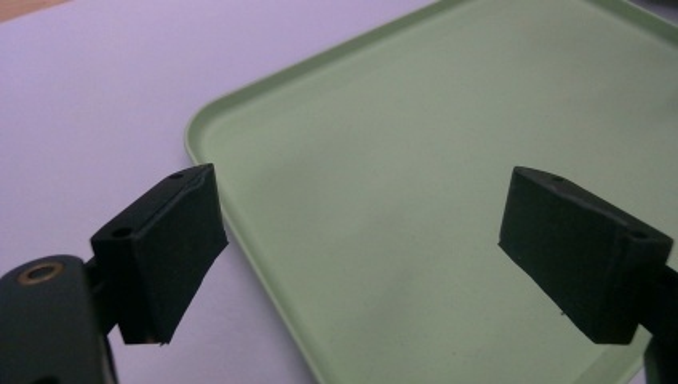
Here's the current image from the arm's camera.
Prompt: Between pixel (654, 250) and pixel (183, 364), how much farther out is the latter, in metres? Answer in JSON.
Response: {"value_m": 0.105}

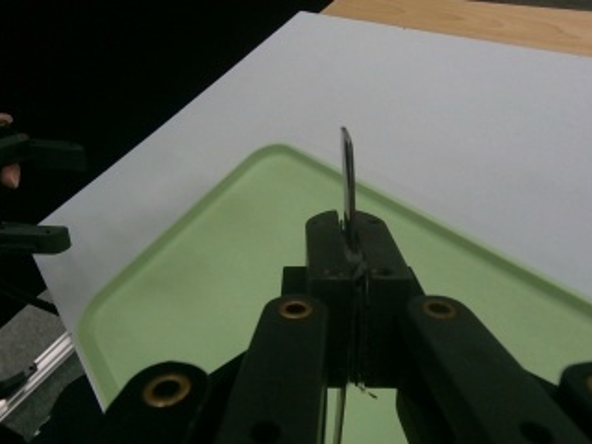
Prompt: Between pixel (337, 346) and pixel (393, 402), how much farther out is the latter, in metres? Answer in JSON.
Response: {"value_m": 0.166}

